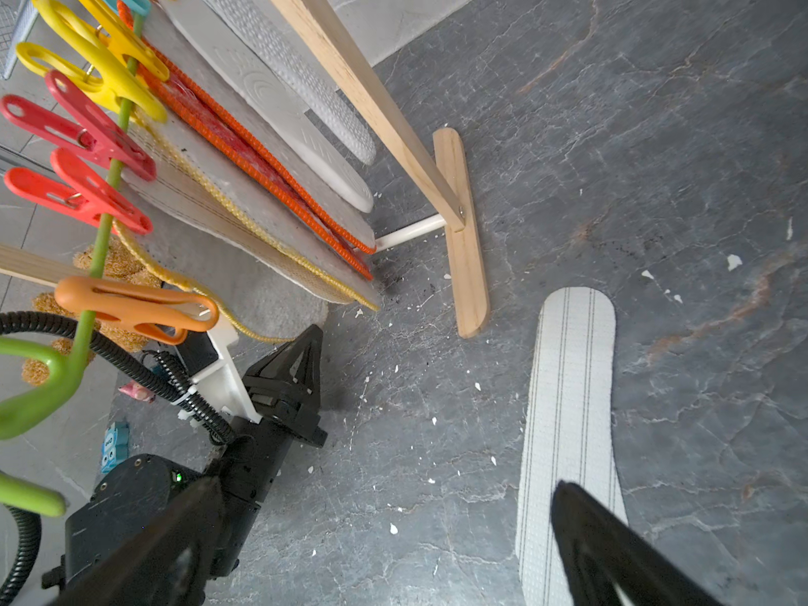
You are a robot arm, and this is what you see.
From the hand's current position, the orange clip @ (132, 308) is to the left.
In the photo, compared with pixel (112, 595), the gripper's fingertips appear higher.
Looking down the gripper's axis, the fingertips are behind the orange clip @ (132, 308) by 0.067 m.
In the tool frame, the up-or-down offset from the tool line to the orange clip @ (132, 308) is 0.020 m up.
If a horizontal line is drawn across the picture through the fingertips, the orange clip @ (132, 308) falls above it.
